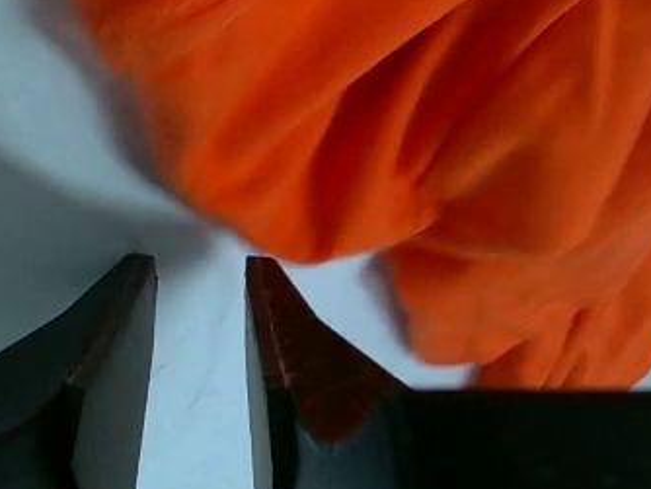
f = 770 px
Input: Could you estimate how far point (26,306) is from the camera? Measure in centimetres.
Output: approximately 13.3 centimetres
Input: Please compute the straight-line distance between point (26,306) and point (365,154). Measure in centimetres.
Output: approximately 6.9 centimetres
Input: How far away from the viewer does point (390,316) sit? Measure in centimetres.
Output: approximately 22.0 centimetres
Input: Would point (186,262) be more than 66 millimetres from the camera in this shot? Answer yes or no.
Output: yes
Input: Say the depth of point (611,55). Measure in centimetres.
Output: approximately 16.6 centimetres
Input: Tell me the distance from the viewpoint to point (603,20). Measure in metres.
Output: approximately 0.162 metres
